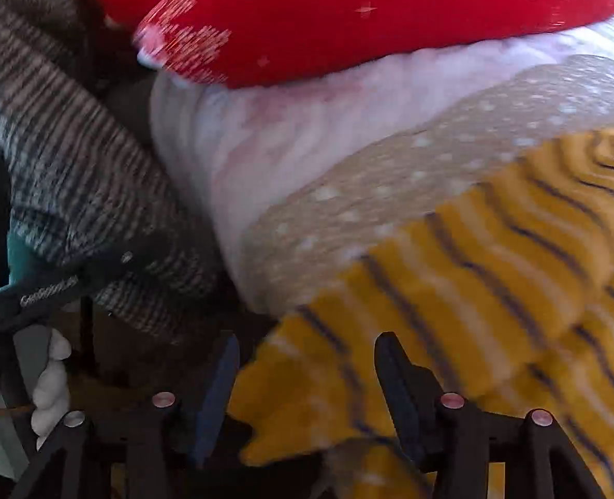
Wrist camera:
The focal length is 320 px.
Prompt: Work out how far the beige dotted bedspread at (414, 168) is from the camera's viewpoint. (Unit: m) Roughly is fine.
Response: 0.21

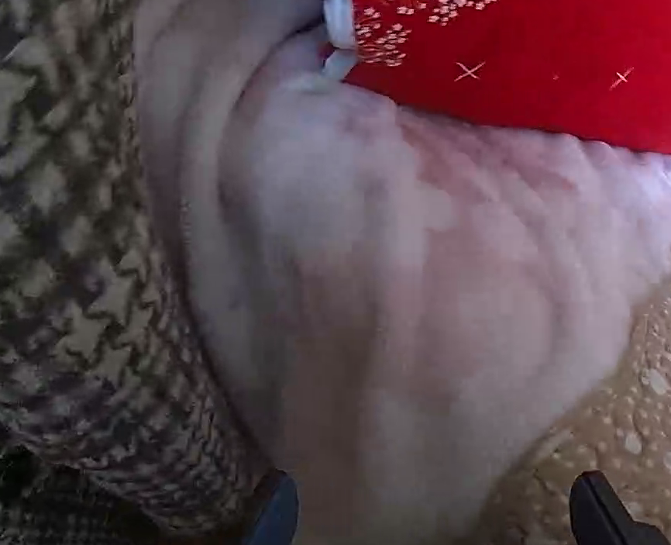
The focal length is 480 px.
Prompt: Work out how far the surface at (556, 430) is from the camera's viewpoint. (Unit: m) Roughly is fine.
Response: 0.17

